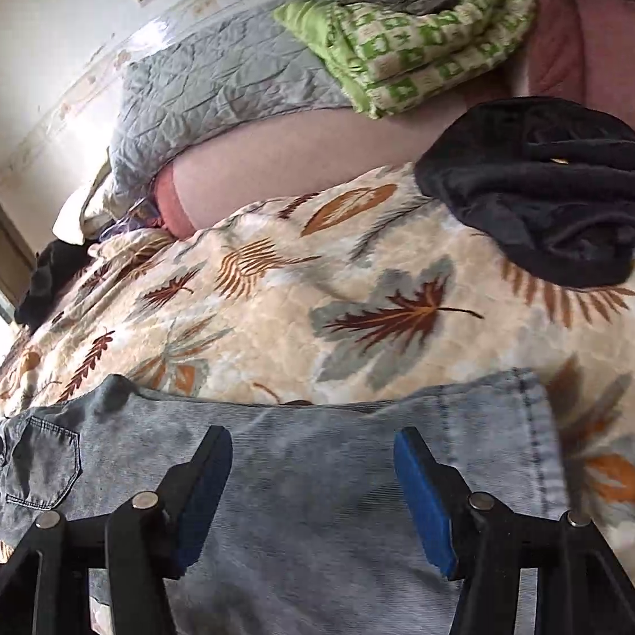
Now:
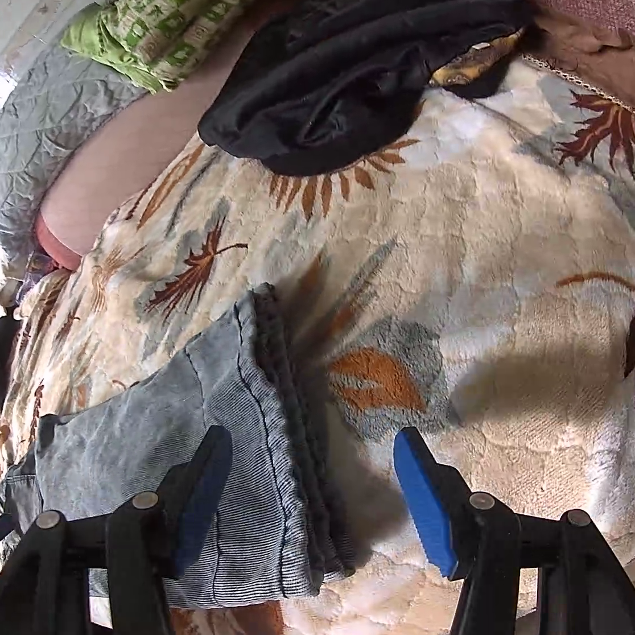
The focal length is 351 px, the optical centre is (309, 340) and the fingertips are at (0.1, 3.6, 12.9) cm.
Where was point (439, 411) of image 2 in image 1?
out of view
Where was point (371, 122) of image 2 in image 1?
[612, 262]
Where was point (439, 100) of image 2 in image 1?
out of view
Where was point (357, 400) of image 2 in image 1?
[605, 493]
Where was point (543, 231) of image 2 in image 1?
out of view
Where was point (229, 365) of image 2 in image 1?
[504, 435]
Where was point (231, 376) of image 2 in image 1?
[519, 448]
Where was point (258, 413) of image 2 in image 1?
[533, 489]
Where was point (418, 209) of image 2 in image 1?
out of view
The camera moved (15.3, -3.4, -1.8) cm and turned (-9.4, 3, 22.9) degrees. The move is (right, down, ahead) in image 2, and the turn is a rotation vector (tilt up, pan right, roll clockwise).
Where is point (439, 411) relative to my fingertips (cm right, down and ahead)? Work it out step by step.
Same point in image 1: out of view, so can't triangulate
Estimated depth ≈ 13.8 cm
Right of the camera ≈ 5.4 cm
Down from the camera ≈ 2.9 cm
Offset = (right, down, depth) - fingertips = (5.4, 2.9, 13.8) - (0.1, 3.6, 12.9) = (5.3, -0.7, 0.9) cm
Between the fingers? no
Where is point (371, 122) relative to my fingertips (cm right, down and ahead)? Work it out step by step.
Same point in image 1: (612, 262)
Lens distortion: too large to triangulate
Estimated depth ≈ 22.4 cm
Right of the camera ≈ 4.6 cm
Down from the camera ≈ -16.5 cm
Offset = (right, down, depth) - fingertips = (4.6, -16.5, 22.4) - (0.1, 3.6, 12.9) = (4.5, -20.1, 9.5) cm
Between the fingers? no
